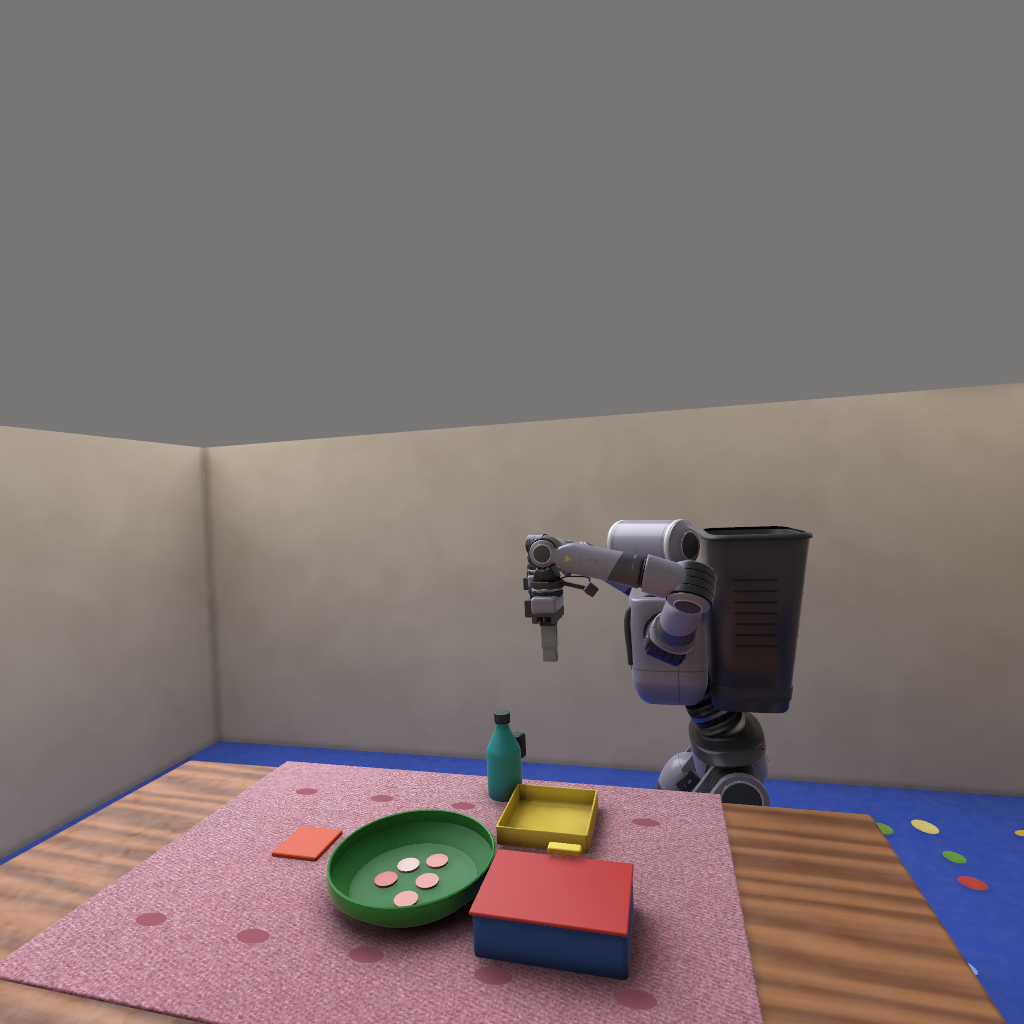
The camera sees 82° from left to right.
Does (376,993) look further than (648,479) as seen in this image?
No

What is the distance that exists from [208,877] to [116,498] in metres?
2.636

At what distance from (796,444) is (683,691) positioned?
5.805 ft

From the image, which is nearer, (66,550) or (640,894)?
(640,894)

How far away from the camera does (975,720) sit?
2610mm

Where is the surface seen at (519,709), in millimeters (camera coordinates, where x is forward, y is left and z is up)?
(3133, -40, -1050)

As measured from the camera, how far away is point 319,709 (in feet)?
11.273

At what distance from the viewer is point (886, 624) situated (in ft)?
8.822

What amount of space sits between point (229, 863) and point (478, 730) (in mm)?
2291

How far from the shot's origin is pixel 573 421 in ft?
9.927

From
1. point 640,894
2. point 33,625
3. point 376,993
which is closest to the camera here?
point 376,993

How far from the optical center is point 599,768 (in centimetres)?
302.2

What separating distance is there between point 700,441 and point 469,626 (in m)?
1.534

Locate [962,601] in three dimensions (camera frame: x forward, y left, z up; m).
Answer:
(2.612, -1.997, -0.397)

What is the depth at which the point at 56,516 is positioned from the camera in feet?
8.885

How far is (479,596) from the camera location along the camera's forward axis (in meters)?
3.175

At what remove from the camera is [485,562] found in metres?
3.162

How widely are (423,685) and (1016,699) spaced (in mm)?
2784

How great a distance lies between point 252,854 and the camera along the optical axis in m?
1.023

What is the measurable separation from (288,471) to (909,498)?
3206 millimetres

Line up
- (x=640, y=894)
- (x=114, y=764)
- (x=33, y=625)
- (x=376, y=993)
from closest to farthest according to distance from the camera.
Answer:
(x=376, y=993) → (x=640, y=894) → (x=33, y=625) → (x=114, y=764)

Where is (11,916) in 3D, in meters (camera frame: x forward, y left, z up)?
(0.894, 0.759, -0.614)

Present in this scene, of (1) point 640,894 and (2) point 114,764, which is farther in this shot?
(2) point 114,764
